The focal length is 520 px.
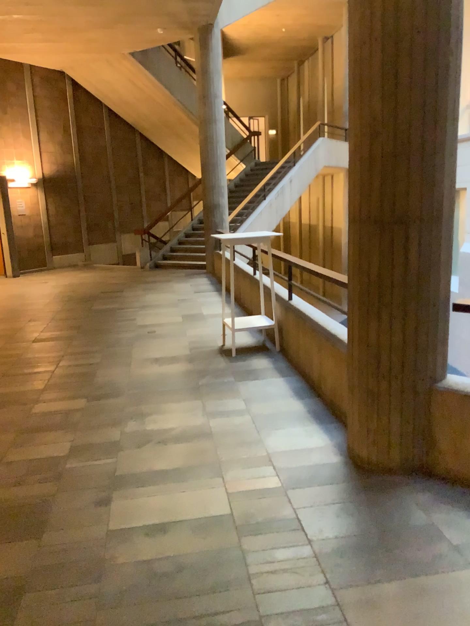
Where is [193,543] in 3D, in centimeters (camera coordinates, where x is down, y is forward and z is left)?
(106, 232, 18)

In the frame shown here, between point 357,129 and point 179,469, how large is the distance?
82.5 inches

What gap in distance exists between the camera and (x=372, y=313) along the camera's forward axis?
2.73 metres

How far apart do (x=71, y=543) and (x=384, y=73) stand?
2.64 m

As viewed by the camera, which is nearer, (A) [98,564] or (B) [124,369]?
(A) [98,564]

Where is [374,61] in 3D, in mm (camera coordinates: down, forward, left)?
(-1184, 2500, -679)

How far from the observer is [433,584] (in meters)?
2.04

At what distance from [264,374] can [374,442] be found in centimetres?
177

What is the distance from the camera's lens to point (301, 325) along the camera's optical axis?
4.43 m

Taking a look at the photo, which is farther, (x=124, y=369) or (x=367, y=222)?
(x=124, y=369)

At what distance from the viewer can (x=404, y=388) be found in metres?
2.75

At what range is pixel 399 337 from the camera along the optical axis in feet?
8.84

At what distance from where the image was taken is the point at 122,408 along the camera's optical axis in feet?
12.8

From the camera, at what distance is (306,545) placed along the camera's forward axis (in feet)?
7.48

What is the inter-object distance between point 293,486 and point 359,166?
171cm

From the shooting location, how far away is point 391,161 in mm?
2525

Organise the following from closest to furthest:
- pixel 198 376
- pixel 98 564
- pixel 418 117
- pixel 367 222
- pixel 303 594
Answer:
pixel 303 594
pixel 98 564
pixel 418 117
pixel 367 222
pixel 198 376

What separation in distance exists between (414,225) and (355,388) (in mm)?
975

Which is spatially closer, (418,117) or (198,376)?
(418,117)

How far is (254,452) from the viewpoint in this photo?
10.3ft

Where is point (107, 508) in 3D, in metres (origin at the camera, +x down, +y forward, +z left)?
(1.02, 2.61, 0.64)

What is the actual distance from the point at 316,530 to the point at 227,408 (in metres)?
1.53

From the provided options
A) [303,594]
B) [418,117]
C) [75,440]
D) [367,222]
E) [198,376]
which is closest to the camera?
[303,594]
